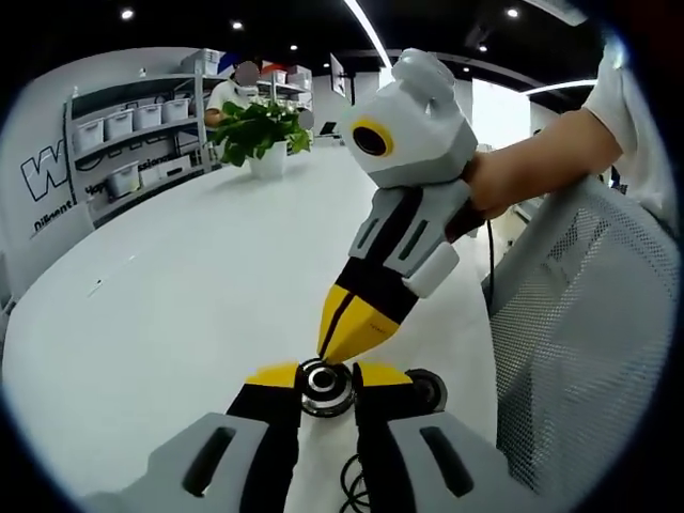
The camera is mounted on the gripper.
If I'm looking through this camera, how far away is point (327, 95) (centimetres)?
That's 465 cm.
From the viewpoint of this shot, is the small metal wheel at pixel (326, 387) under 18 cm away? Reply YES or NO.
YES.
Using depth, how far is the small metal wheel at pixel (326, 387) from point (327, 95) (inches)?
The distance is about 244 in.
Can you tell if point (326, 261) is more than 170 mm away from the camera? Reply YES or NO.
YES.
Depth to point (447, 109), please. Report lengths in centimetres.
It's 10 cm away.
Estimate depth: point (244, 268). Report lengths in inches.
Around 11 in.
